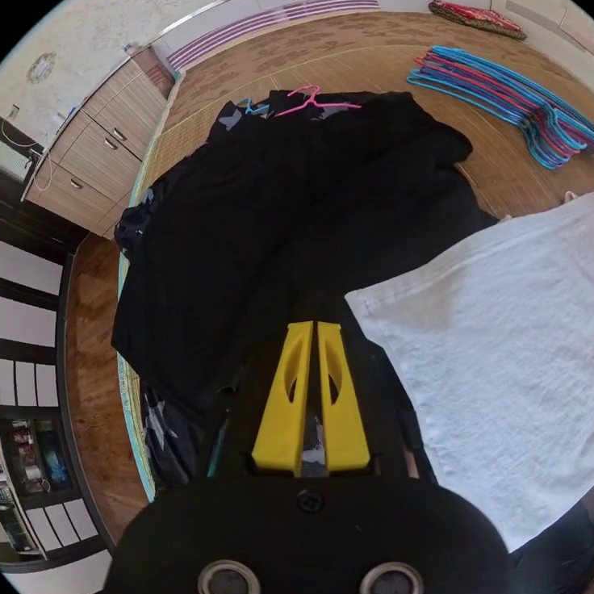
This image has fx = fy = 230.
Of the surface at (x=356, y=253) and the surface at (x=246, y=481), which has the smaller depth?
The surface at (x=246, y=481)
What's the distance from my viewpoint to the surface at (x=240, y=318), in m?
0.269 m
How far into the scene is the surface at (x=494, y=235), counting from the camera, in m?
0.191 m
